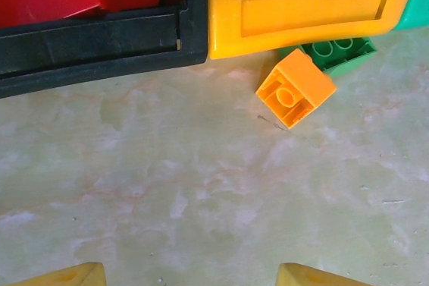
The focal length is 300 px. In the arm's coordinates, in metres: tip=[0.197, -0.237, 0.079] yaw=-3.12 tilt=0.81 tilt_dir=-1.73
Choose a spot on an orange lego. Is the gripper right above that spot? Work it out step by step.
Orange lego: at (295, 87)
Going straight down, the gripper lands at: (168, 256)
Gap right in the image ≈ 0.064 m
Gap up in the image ≈ 0.091 m
Image right, in the arm's axes = (cos(yaw), sin(yaw)) = (cos(-3.12), sin(-3.12)) = (-1.000, -0.022)
Image up, in the arm's axes = (-sin(yaw), cos(yaw)) = (0.022, -1.000)
Move = gap right * image right + gap up * image up = 0.064 * (-1.000, -0.022) + 0.091 * (0.022, -1.000) = (-0.062, -0.092) m
Goal = tip + move = (0.197, -0.237) + (-0.062, -0.092) = (0.135, -0.329) m
Length of the move = sqrt((-0.062)^2 + (-0.092)^2) = 0.111 m
Lined up (within 0.02 m)? 0.111 >= 0.02, so no
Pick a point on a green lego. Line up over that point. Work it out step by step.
Green lego: at (339, 51)
Going straight down, the gripper lands at: (168, 256)
Gap right in the image ≈ 0.098 m
Gap up in the image ≈ 0.121 m
Image right, in the arm's axes = (cos(yaw), sin(yaw)) = (cos(-3.12), sin(-3.12)) = (-1.000, -0.022)
Image up, in the arm's axes = (-sin(yaw), cos(yaw)) = (0.022, -1.000)
Move = gap right * image right + gap up * image up = 0.098 * (-1.000, -0.022) + 0.121 * (0.022, -1.000) = (-0.095, -0.123) m
Goal = tip + move = (0.197, -0.237) + (-0.095, -0.123) = (0.102, -0.360) m
Length of the move = sqrt((-0.095)^2 + (-0.123)^2) = 0.155 m
Lined up before the move (within 0.02 m)? 0.155 >= 0.02, so no
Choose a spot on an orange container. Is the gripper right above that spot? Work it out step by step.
Orange container: at (308, 19)
Going straight down, the gripper lands at: (168, 256)
Gap right in the image ≈ 0.068 m
Gap up in the image ≈ 0.124 m
Image right, in the arm's axes = (cos(yaw), sin(yaw)) = (cos(-3.12), sin(-3.12)) = (-1.000, -0.022)
Image up, in the arm's axes = (-sin(yaw), cos(yaw)) = (0.022, -1.000)
Move = gap right * image right + gap up * image up = 0.068 * (-1.000, -0.022) + 0.124 * (0.022, -1.000) = (-0.065, -0.125) m
Goal = tip + move = (0.197, -0.237) + (-0.065, -0.125) = (0.132, -0.362) m
Length of the move = sqrt((-0.065)^2 + (-0.125)^2) = 0.141 m
Lined up (within 0.02 m)? 0.141 >= 0.02, so no
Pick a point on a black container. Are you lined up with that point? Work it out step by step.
Black container: at (74, 53)
Going straight down, the gripper lands at: (168, 256)
Gap right in the image ≈ -0.051 m
Gap up in the image ≈ 0.089 m
Image right, in the arm's axes = (cos(yaw), sin(yaw)) = (cos(-3.12), sin(-3.12)) = (-1.000, -0.022)
Image up, in the arm's axes = (-sin(yaw), cos(yaw)) = (0.022, -1.000)
Move = gap right * image right + gap up * image up = -0.051 * (-1.000, -0.022) + 0.089 * (0.022, -1.000) = (0.053, -0.088) m
Goal = tip + move = (0.197, -0.237) + (0.053, -0.088) = (0.250, -0.325) m
Length of the move = sqrt(0.053^2 + (-0.088)^2) = 0.103 m
Lined up (within 0.02 m)? 0.103 >= 0.02, so no
